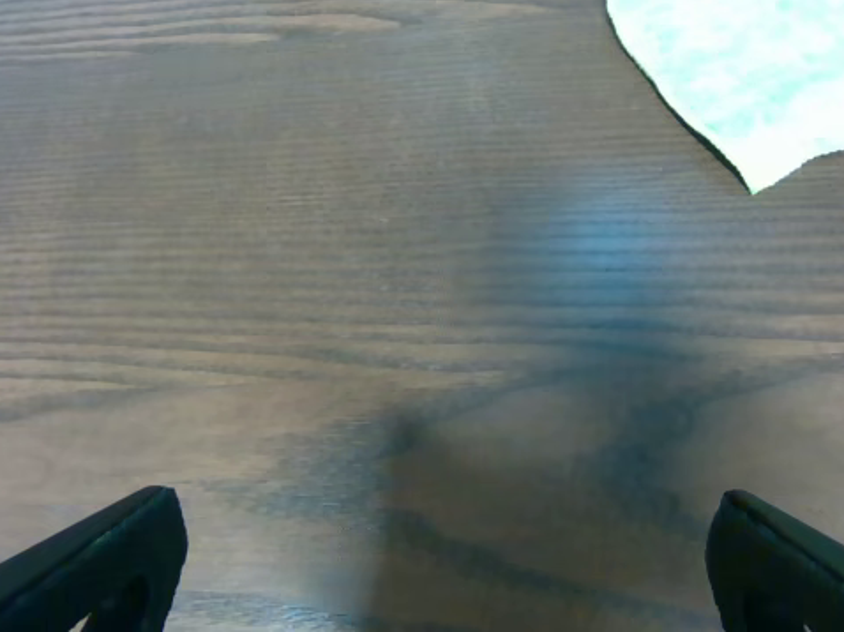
Seen from the camera, the cloth near (798, 75) lies at a depth of 23.7 cm.
Pointing the fingers straight at the cloth near (798, 75) calls for a shift of 15.1 cm right and 5.8 cm up.
